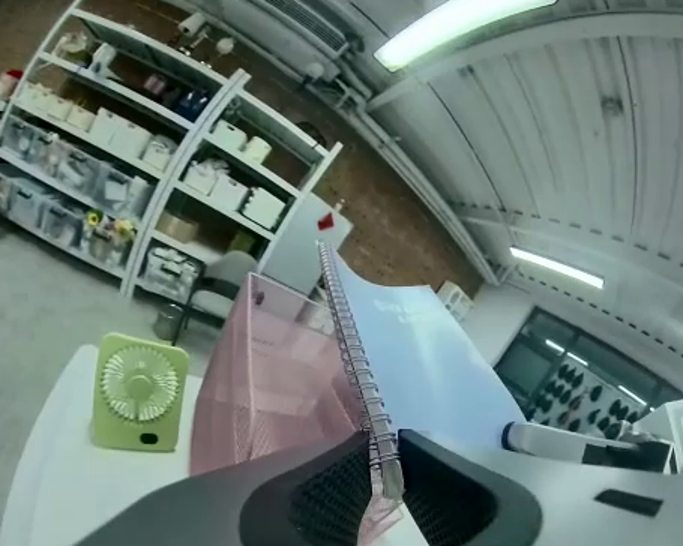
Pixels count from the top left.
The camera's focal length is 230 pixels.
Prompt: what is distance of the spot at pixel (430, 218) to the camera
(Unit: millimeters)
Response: 3281 millimeters

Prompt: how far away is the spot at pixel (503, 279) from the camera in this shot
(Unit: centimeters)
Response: 359.4 centimeters

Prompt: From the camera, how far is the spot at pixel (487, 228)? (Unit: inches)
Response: 121.4 inches

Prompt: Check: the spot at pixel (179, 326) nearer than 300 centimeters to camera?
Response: yes

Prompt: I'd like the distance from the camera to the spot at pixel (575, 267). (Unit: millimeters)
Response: 1682 millimeters

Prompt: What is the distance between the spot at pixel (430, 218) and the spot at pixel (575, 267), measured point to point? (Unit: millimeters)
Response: 2074 millimeters

